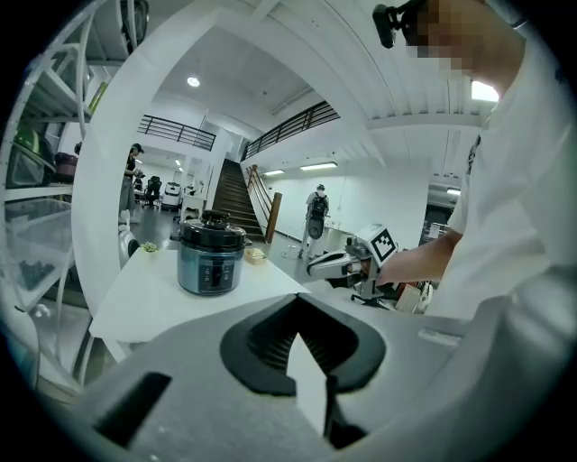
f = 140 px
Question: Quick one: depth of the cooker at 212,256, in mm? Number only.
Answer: 370

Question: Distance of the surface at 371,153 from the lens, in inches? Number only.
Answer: 101.8

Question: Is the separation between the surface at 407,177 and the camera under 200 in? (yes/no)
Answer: Yes.

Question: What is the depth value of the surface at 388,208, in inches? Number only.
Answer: 98.9

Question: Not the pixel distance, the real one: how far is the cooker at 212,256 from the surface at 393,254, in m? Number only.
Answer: 0.471

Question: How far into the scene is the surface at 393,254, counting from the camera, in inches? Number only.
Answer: 9.7

